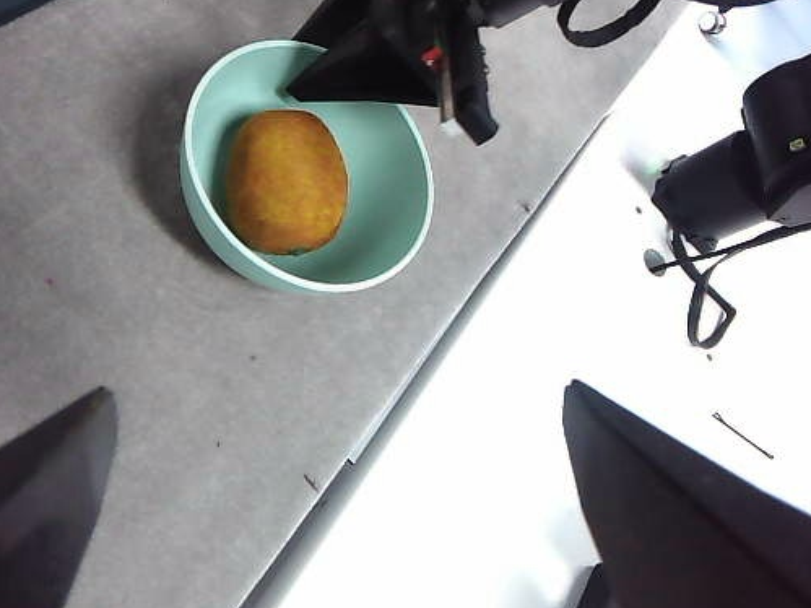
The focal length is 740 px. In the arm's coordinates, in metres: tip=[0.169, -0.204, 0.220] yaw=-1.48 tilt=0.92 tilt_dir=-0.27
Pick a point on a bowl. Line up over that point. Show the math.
Bowl: at (379, 241)
Spot straight below the gripper: (124, 526)
Offset right in the image ≈ 0.094 m
Offset up in the image ≈ 0.125 m
Image right, in the arm's axes = (cos(yaw), sin(yaw)) = (cos(-1.48), sin(-1.48)) = (0.091, -0.996)
Image up, in the arm's axes = (-sin(yaw), cos(yaw)) = (0.996, 0.091)
Move = offset right · image right + offset up · image up = 0.094 · (0.091, -0.996) + 0.125 · (0.996, 0.091) = (0.133, -0.082) m
Target = tip + move = (0.169, -0.204) + (0.133, -0.082) = (0.302, -0.286) m
Distance to move = √(0.133² + (-0.082)²) = 0.156 m
Lined up to begin with (within 0.02 m)? 0.156 ≥ 0.02, so no
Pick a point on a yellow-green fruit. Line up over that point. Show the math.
Yellow-green fruit: at (288, 176)
Spot straight below the gripper: (124, 526)
Offset right in the image ≈ 0.043 m
Offset up in the image ≈ 0.141 m
Image right, in the arm's axes = (cos(yaw), sin(yaw)) = (cos(-1.48), sin(-1.48)) = (0.091, -0.996)
Image up, in the arm's axes = (-sin(yaw), cos(yaw)) = (0.996, 0.091)
Move = offset right · image right + offset up · image up = 0.043 · (0.091, -0.996) + 0.141 · (0.996, 0.091) = (0.144, -0.030) m
Target = tip + move = (0.169, -0.204) + (0.144, -0.030) = (0.313, -0.234) m
Distance to move = √(0.144² + (-0.030)²) = 0.147 m
Lined up to begin with (within 0.02 m)? 0.147 ≥ 0.02, so no
